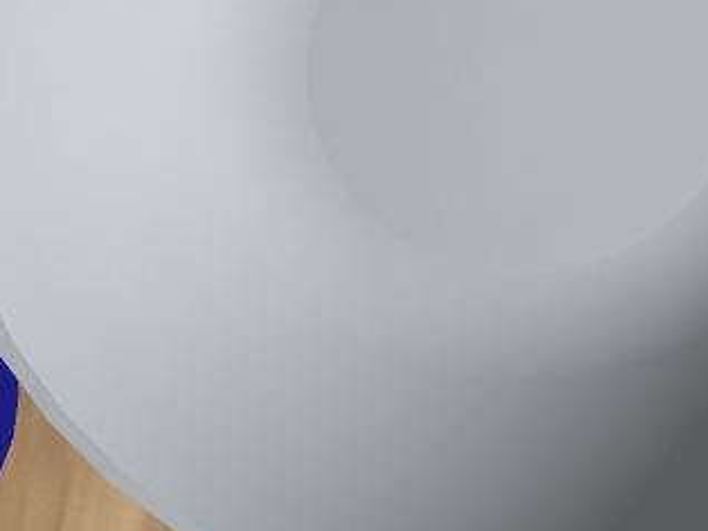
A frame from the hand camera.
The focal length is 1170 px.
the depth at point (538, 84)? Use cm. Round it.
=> 17 cm.
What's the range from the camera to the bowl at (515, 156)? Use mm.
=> Around 172 mm.
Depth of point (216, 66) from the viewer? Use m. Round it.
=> I'd estimate 0.17 m.
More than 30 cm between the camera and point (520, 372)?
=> No
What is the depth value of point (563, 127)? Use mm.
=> The depth is 169 mm.
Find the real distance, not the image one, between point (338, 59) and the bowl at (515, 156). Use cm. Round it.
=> They're about 3 cm apart.
